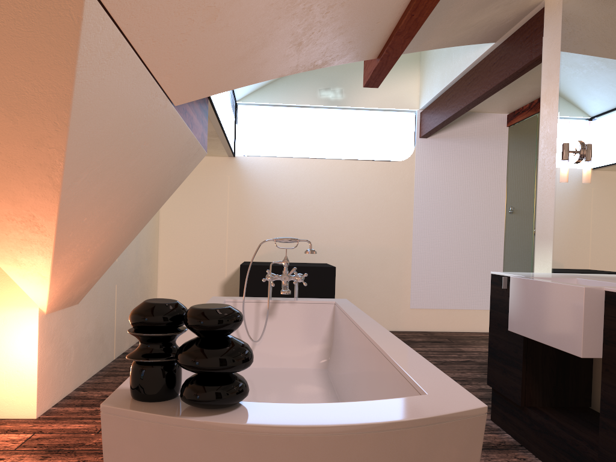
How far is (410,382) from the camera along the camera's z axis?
1352 mm

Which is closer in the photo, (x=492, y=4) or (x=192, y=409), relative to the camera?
(x=192, y=409)

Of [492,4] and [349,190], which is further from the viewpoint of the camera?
[349,190]

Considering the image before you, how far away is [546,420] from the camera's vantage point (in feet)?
8.04

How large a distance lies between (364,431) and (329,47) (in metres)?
2.04

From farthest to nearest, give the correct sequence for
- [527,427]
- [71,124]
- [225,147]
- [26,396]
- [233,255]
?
[233,255]
[225,147]
[26,396]
[527,427]
[71,124]

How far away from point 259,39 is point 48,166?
91 centimetres

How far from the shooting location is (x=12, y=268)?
7.99 ft

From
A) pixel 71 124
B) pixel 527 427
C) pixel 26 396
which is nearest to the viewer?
pixel 71 124

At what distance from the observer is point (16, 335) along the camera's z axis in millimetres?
2849

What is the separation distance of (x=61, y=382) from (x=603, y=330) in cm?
290

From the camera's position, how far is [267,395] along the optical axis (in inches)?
95.4

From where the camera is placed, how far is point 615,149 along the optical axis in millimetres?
2529

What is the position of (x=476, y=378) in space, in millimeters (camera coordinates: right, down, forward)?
(1265, 947, 3996)

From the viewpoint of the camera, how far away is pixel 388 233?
6022 millimetres

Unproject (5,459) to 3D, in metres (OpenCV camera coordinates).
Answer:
(-1.34, 0.92, 2.36)

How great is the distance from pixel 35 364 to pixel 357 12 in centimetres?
240

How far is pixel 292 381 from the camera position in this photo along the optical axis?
8.76 feet

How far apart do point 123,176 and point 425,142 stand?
4.36 meters

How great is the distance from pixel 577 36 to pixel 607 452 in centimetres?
216

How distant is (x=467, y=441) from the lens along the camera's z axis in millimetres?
1126

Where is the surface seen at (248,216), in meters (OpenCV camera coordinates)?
(-0.66, -0.39, 5.91)

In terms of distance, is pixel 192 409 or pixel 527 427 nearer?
pixel 192 409
